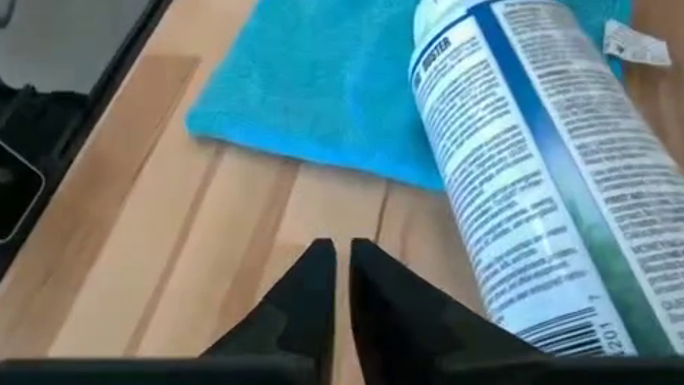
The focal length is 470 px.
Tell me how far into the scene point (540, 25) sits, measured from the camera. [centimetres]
16.0 centimetres

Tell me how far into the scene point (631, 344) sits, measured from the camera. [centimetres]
11.0 centimetres

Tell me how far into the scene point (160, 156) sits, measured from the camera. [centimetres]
24.9 centimetres

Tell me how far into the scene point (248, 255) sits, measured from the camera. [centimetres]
21.0 centimetres

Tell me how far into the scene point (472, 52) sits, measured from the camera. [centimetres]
16.0 centimetres

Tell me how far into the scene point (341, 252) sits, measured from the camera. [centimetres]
20.3 centimetres

